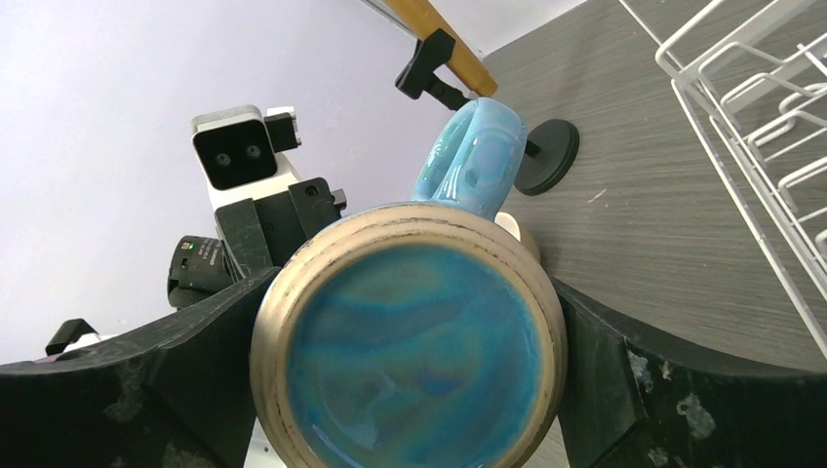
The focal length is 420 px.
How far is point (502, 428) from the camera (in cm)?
10.6
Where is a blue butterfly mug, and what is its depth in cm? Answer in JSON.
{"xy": [409, 346], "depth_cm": 10.4}
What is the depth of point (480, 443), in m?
0.11
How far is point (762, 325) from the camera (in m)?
0.29
